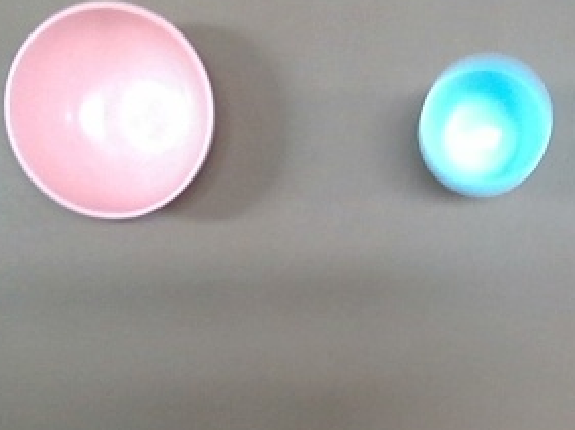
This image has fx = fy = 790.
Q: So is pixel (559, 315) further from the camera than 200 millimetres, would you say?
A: yes
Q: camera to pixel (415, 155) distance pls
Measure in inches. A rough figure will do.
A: 22 inches.
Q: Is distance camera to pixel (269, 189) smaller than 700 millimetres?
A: yes
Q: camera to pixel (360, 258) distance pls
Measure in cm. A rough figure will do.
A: 56 centimetres from the camera.
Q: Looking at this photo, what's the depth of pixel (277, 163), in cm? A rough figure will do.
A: Around 57 centimetres.
